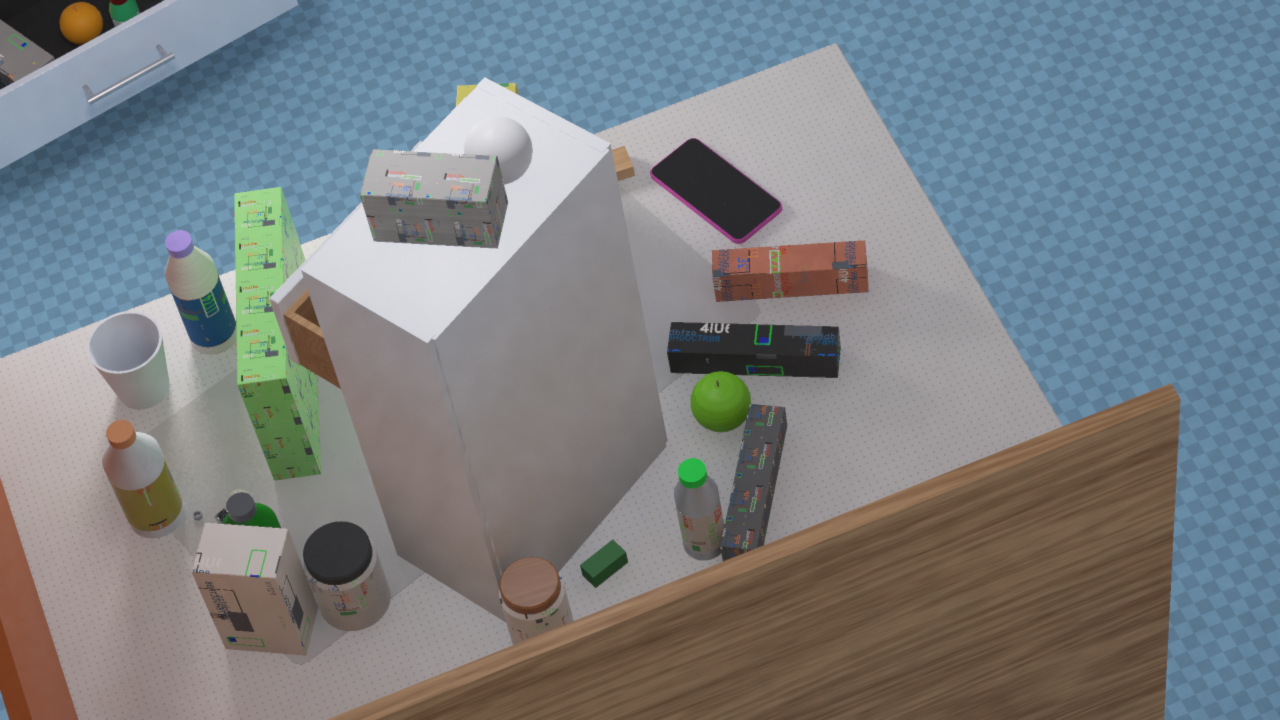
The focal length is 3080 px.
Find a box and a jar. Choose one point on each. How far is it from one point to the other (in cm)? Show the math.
Box: at (260, 340), depth ≈ 333.8 cm
Jar: at (346, 576), depth ≈ 324.8 cm
Gap across the image ≈ 26.9 cm
Depth gap = 333.8 - 324.8 = 9.0 cm
Total distance = √(gap across the image² + depth gap²) = √(26.9² + 9.0²) = 28.4 cm
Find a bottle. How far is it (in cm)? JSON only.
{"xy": [698, 510], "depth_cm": 325.6}
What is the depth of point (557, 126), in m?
3.028
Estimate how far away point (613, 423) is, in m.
3.291
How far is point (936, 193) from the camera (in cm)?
459.2
